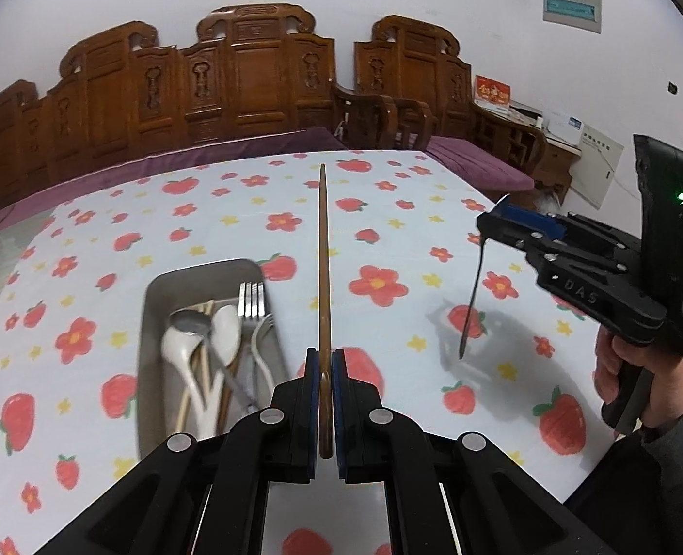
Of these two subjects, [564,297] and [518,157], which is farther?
[518,157]

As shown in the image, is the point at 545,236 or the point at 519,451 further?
the point at 519,451

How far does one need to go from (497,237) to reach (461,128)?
5.190ft

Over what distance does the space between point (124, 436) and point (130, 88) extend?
1.373m

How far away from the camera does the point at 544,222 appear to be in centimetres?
18.0

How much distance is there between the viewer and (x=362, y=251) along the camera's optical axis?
406 mm

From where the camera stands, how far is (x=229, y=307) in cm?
28.6

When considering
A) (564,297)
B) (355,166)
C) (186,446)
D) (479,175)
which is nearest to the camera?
(186,446)

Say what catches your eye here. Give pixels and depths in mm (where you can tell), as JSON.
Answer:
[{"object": "metal tray", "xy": [151, 303], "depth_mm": 252}, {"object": "brown wooden chopstick", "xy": [324, 264]}]

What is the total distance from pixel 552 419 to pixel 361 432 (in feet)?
0.946

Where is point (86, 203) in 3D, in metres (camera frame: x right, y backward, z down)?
(-0.588, -0.485, -0.178)

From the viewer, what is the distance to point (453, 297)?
1.163 feet

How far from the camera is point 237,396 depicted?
0.231 m

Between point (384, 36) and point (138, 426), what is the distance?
5.343 feet

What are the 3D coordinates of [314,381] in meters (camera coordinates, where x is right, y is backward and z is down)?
(-0.009, -0.100, 0.036)

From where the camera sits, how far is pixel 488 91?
135.0 cm

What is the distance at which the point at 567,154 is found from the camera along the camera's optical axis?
1226 mm

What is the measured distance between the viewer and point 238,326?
27.4cm
